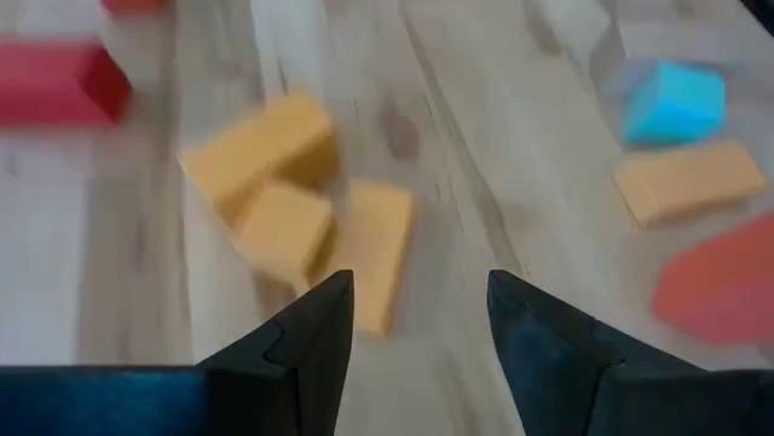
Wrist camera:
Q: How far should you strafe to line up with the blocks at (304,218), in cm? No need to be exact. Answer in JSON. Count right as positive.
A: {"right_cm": -4}
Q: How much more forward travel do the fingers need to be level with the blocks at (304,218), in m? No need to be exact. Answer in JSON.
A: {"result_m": 0.04}
